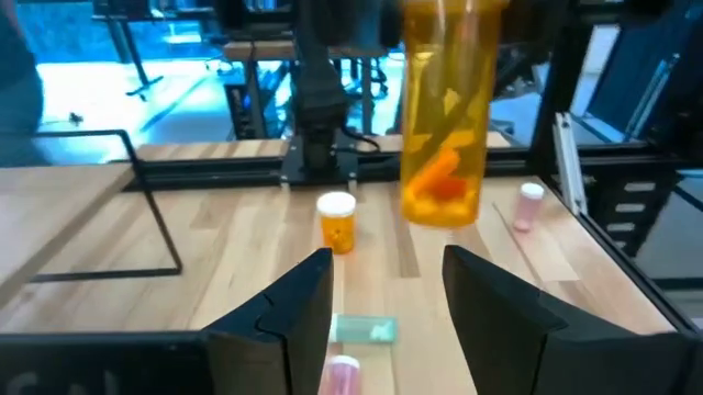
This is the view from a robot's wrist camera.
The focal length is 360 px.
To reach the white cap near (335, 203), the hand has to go left.
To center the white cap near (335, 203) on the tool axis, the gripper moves 1 inch to the left and 4 inches down.
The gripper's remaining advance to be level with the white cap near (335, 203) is 12 inches.
